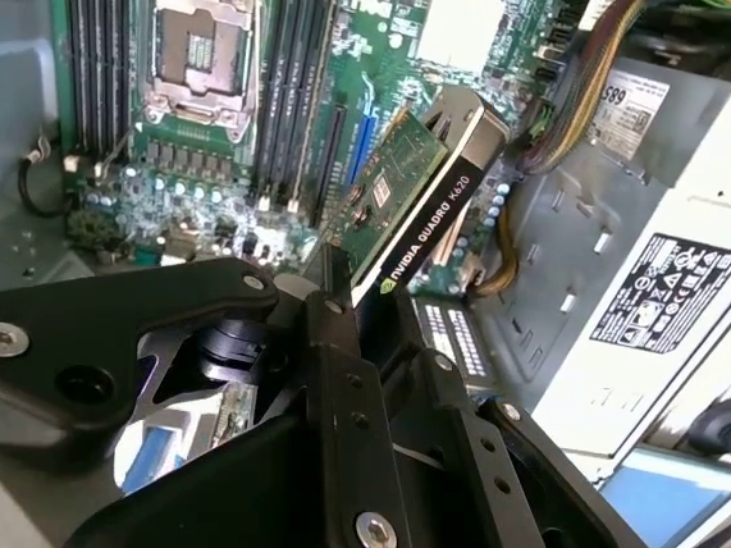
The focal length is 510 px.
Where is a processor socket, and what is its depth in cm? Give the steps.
Location: (205, 67)
Endpoints: (152, 62), (258, 72)
Size in pixels = √((258 - 152)² + (72 - 62)²) = 106 px
Real size ≈ 6.9 cm
Distance = focal length × real size / size in pixels = 510 × 6.9 / 106 = 33.2 cm
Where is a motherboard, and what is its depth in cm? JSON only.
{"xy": [222, 122], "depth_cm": 34.3}
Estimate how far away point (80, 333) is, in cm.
7.3
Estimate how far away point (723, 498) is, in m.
0.566
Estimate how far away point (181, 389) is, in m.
0.102
